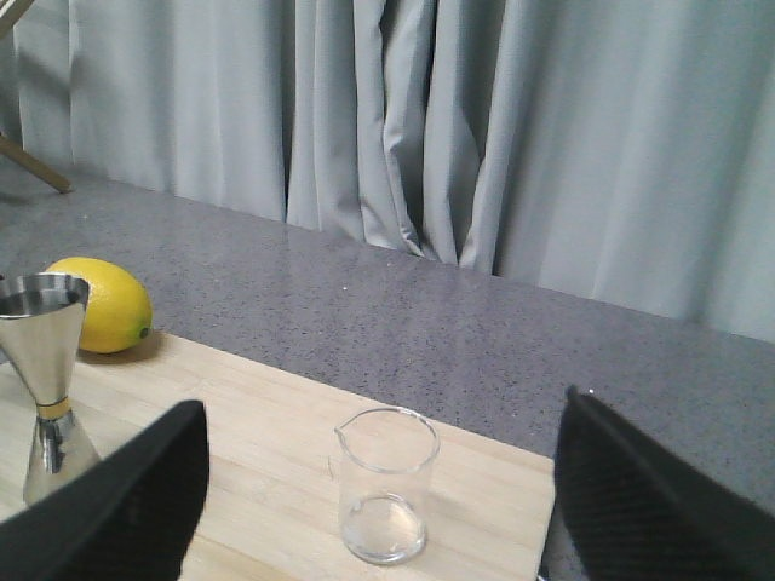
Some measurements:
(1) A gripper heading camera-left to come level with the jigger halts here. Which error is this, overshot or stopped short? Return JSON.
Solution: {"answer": "stopped short"}
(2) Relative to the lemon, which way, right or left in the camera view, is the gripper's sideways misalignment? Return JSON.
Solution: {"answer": "right"}
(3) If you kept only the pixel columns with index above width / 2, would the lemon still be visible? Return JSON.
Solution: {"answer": "no"}
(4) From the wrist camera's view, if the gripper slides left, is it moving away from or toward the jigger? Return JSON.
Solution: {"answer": "toward"}
